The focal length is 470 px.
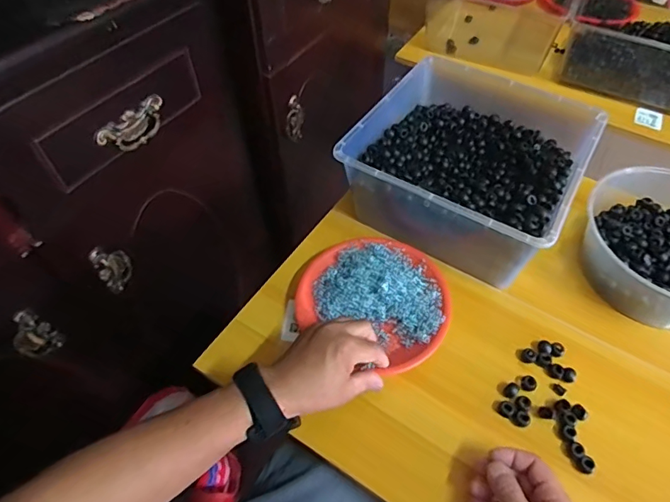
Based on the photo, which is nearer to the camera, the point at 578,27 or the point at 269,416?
the point at 269,416

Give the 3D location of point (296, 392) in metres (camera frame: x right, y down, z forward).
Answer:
(-0.036, 0.139, 0.485)

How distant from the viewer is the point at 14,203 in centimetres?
52.4

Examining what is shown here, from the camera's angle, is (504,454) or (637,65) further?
(637,65)

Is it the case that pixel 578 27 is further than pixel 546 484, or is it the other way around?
pixel 578 27

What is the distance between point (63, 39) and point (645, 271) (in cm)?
70.9

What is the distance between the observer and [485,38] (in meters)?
1.01

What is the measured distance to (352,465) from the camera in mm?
543

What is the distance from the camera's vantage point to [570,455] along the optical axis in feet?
1.68

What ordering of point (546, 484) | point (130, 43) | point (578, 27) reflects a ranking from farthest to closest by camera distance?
point (578, 27)
point (130, 43)
point (546, 484)

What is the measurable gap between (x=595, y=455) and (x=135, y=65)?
65.8 centimetres

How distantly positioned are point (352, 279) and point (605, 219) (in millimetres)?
375

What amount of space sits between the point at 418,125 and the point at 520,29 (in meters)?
0.53

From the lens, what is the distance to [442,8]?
3.548 feet

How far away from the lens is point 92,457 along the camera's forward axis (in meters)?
0.43

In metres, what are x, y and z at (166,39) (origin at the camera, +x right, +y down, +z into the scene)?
(-0.198, -0.251, 0.547)

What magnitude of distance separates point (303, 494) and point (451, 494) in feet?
0.52

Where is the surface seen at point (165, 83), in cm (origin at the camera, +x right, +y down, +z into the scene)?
(-20.0, -19.9, 55.5)

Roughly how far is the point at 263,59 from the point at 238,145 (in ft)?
0.57

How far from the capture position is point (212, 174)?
786 mm

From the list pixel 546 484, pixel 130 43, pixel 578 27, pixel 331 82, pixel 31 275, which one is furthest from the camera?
pixel 578 27

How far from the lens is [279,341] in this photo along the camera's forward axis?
61.3 centimetres

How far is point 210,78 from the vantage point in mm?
665
